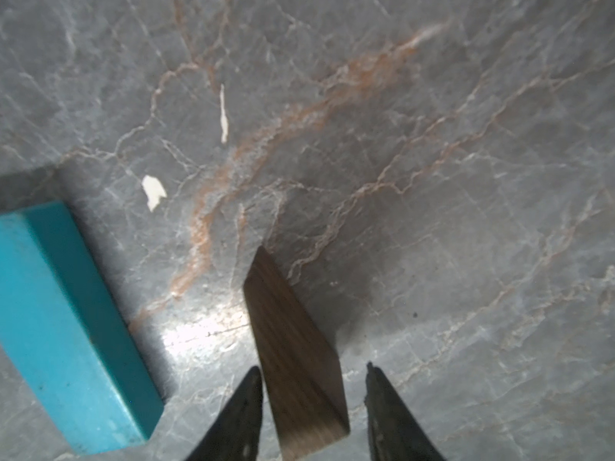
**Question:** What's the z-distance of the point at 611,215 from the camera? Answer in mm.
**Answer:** 92 mm

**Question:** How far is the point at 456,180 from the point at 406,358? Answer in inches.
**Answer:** 2.9 in

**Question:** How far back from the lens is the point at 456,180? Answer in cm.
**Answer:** 8.8 cm

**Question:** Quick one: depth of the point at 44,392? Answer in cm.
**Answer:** 9.6 cm

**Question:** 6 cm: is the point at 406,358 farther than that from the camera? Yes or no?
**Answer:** Yes

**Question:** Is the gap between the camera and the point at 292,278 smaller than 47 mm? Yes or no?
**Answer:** No

